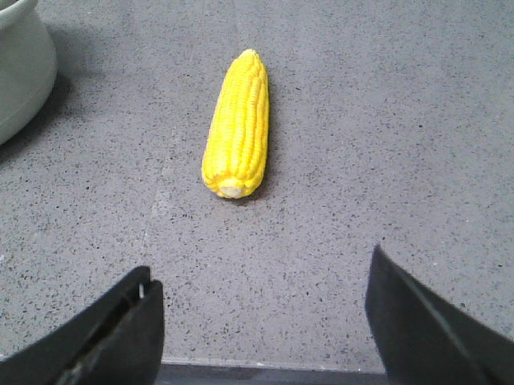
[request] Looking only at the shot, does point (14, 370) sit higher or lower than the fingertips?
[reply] lower
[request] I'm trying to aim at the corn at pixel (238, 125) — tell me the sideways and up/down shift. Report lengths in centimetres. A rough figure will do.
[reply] left by 2 and up by 0
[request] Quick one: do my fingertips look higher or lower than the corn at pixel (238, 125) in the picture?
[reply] lower
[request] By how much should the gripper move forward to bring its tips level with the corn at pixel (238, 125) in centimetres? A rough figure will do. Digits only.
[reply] 22
